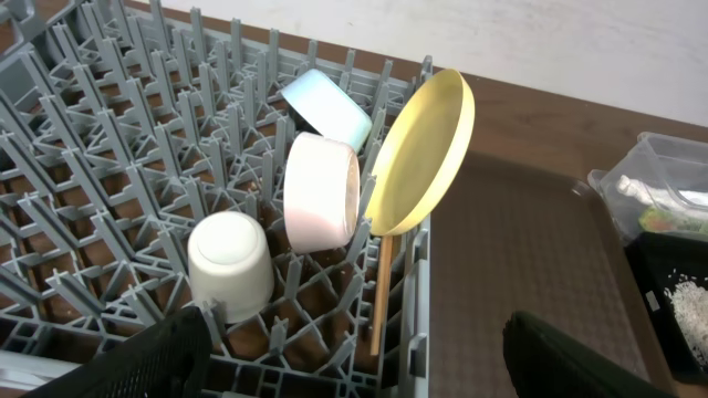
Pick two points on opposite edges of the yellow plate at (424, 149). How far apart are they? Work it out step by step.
Physical size ≈ 17.4 cm
Edge pixels: (381, 235), (461, 76)
Apparent size = √((461 - 381)² + (235 - 76)²) = 178 px
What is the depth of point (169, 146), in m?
0.372
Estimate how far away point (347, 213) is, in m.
0.327
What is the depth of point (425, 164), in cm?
38.5
